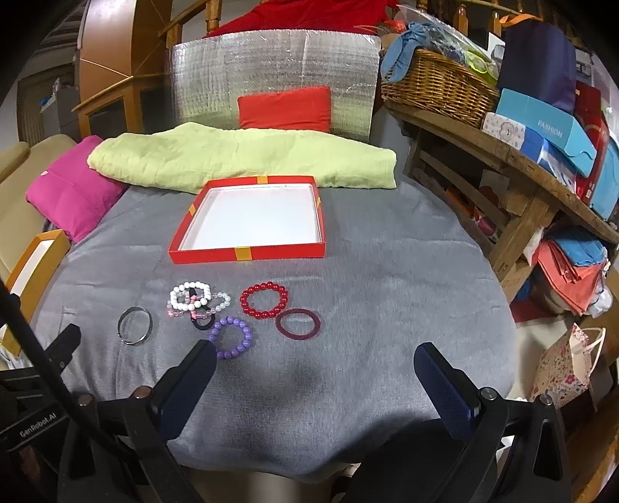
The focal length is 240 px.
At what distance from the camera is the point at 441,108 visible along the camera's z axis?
0.532 m

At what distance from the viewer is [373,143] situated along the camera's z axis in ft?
3.405

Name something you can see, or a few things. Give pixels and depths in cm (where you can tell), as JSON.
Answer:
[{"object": "red tray", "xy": [248, 254], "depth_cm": 36.3}, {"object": "purple bead bracelet", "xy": [230, 337]}]

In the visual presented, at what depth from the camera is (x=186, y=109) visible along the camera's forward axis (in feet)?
2.746

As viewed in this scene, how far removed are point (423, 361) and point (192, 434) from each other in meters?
0.247

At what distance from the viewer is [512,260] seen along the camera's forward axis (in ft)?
1.752

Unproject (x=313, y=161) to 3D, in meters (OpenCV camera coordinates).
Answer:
(0.000, -0.283, 0.558)

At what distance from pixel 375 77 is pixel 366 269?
952mm

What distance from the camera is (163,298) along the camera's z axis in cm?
30.9

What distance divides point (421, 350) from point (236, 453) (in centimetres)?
22.2

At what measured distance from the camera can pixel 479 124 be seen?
20.39 inches

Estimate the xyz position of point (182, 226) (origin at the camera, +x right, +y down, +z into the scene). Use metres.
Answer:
(-0.251, -0.089, 0.400)

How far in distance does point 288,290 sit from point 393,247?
21.6cm

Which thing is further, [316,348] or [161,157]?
[161,157]

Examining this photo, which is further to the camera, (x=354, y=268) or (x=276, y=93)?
(x=276, y=93)

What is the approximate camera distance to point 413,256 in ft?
1.335

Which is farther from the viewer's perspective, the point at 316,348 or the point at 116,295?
the point at 116,295

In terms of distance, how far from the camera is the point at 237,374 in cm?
24.7
